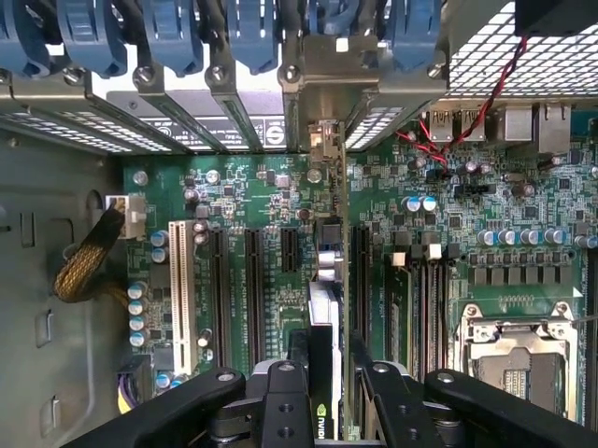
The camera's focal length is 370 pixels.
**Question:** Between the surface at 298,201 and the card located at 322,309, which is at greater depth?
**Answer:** Farther: the surface at 298,201

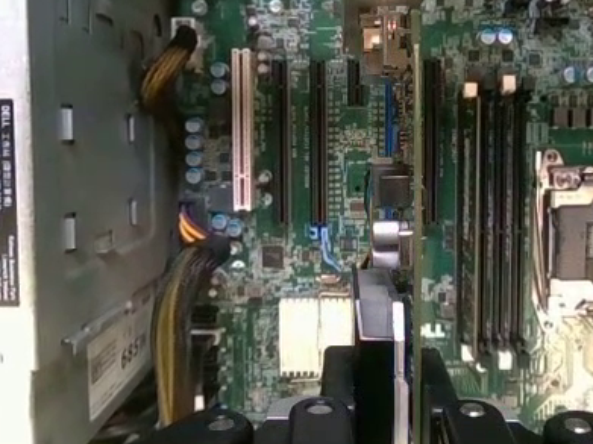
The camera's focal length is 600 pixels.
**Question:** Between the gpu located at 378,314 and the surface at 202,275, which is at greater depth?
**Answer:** Farther: the surface at 202,275

